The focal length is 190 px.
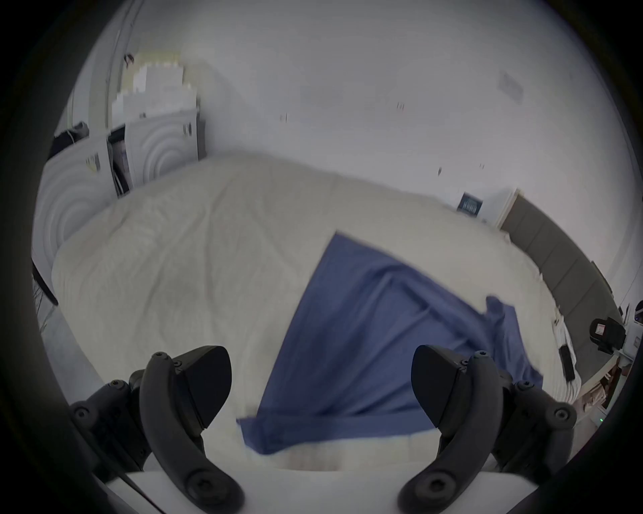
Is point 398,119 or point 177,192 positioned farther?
point 398,119

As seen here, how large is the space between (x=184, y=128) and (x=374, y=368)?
4.750 feet

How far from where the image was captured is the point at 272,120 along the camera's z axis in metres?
0.941

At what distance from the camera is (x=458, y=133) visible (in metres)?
0.756

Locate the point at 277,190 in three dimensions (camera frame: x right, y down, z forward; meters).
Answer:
(-0.162, -0.244, 0.650)

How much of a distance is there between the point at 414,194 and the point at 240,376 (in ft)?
3.716

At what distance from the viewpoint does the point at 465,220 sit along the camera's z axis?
85.0 centimetres

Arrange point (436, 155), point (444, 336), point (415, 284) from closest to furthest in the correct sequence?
point (444, 336), point (415, 284), point (436, 155)

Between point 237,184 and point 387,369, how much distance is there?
2.445 ft

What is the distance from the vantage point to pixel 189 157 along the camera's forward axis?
0.940 meters

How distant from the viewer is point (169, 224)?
0.412 m

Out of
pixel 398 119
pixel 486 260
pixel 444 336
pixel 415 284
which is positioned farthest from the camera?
pixel 398 119

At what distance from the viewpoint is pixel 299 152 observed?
41.08 inches

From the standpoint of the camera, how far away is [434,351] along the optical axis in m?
0.075

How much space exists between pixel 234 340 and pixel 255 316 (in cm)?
5.4

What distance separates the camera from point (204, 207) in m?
0.493

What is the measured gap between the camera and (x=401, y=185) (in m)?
1.044

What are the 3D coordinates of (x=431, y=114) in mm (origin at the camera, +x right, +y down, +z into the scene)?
(608, -798, 739)

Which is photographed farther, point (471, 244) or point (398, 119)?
point (398, 119)

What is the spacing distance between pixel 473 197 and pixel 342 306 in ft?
4.093

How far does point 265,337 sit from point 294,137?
1.116 m

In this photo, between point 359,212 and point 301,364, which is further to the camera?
point 359,212

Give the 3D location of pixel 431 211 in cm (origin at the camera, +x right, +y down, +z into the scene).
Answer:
(52.7, -22.3, 80.1)
